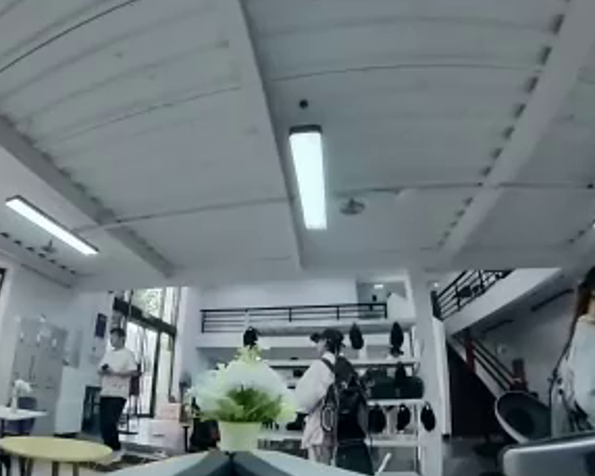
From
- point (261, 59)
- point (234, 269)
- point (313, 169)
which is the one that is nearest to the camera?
point (261, 59)

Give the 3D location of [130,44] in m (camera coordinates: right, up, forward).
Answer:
(-0.925, 1.205, 1.608)

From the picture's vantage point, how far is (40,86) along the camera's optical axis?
165.2 cm

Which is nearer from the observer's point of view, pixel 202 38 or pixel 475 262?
pixel 202 38

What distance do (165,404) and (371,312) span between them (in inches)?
140.34

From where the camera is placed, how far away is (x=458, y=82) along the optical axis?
2041 millimetres

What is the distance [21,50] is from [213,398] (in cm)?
235.5

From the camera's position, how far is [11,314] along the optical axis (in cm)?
300.4

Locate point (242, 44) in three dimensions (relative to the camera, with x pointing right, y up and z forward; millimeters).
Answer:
(-244, 1007, 1528)

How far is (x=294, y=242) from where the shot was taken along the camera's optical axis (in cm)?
351.1

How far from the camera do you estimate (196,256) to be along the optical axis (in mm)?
4162

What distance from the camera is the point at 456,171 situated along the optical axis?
9.338ft

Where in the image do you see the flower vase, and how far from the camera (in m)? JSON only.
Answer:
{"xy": [240, 395], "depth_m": 0.424}

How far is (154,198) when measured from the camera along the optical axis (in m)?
2.940

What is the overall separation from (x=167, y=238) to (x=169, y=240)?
0.220 ft

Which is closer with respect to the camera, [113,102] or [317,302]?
[113,102]

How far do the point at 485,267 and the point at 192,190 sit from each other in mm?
3747

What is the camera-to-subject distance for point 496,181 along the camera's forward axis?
9.097 feet
